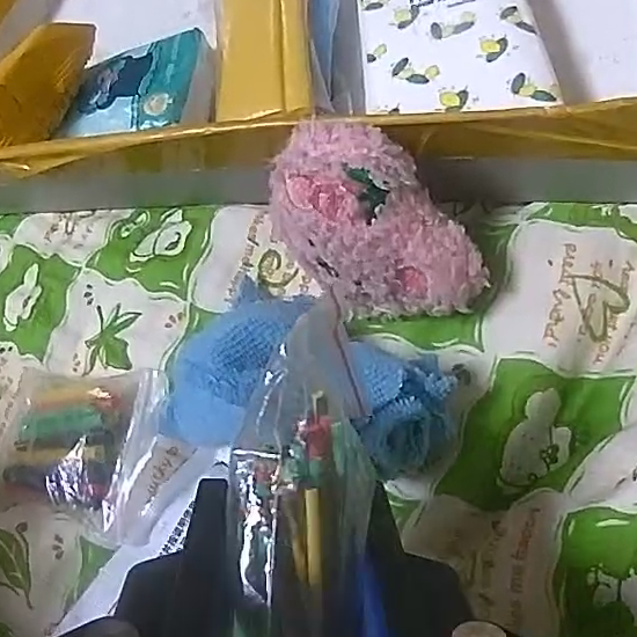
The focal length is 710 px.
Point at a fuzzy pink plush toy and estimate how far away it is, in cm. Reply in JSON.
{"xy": [353, 213], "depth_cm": 16.4}
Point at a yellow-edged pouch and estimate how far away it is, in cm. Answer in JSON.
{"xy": [19, 103], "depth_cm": 23.7}
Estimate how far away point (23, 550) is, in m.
0.200
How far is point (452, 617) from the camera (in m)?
0.081
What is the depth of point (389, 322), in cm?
18.8
